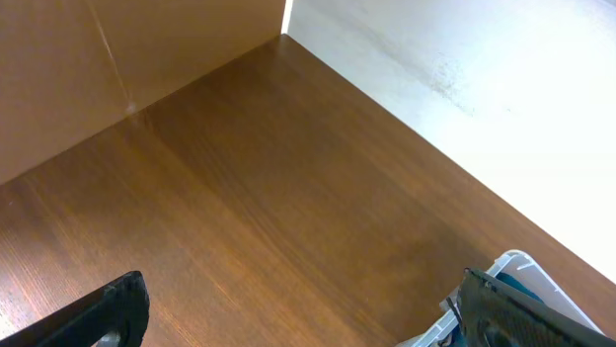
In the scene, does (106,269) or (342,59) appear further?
(342,59)

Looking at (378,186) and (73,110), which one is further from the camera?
(378,186)

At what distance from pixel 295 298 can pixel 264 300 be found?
4.9 cm

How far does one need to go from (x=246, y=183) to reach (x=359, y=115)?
30.6 centimetres

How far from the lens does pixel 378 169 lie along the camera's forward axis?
0.655m

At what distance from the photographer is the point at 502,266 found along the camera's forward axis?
1.493ft

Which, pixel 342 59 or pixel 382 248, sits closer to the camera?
pixel 382 248

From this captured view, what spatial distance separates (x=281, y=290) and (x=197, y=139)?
317 millimetres

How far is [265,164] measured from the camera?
61.0 centimetres

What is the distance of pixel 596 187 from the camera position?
0.541 meters

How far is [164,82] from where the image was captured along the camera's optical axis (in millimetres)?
620

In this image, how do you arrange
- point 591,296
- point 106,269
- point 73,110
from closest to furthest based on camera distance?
1. point 106,269
2. point 73,110
3. point 591,296

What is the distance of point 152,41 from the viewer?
1.775 feet

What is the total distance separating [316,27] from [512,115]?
17.92 inches

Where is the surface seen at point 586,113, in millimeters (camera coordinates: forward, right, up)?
(492, 431, 93)

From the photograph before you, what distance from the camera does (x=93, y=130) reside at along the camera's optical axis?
56.6 cm

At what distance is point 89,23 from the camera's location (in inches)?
17.47

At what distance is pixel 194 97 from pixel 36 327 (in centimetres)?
65.2

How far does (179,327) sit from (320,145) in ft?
1.317

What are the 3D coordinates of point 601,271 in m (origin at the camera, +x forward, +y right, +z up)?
(0.622, 0.574, -0.191)

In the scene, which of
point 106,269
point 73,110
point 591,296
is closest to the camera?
point 106,269

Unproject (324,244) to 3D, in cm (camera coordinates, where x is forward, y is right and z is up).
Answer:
(55.1, 2.8, -12.2)

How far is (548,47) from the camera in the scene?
477mm
